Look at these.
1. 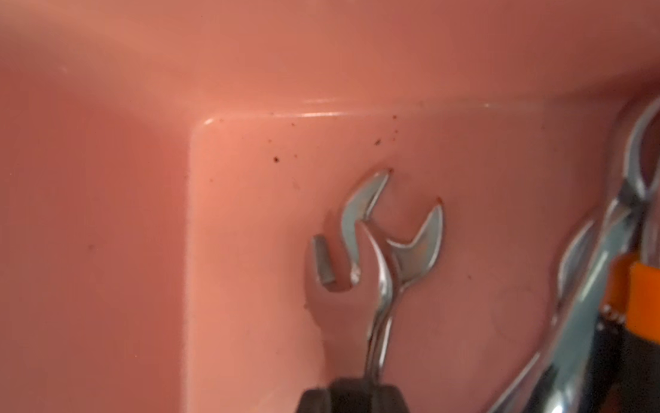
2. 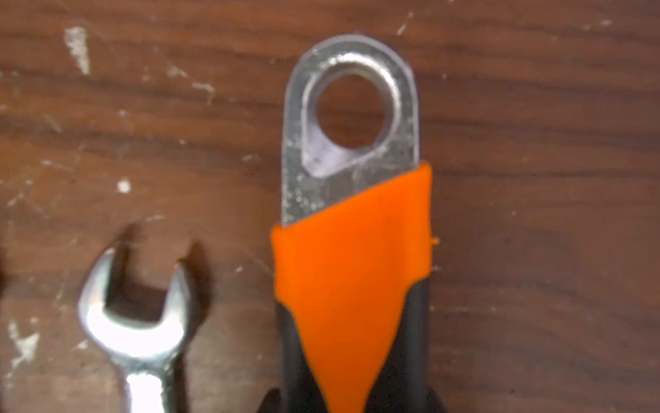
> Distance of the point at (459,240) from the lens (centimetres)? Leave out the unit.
10.2
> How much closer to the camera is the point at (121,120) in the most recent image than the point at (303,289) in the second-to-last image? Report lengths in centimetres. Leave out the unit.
2.0
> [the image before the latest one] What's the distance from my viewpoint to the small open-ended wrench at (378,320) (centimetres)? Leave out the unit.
10.7
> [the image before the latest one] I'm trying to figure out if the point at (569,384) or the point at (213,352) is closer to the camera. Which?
point at (569,384)
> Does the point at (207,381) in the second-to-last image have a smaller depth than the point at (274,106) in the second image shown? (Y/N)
N.
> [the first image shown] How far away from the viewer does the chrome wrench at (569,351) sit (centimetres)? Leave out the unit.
9.7
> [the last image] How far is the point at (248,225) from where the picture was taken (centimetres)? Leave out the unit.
10.0
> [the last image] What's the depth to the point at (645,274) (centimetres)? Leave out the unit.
10.6
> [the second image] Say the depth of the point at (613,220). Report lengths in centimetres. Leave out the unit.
10.3
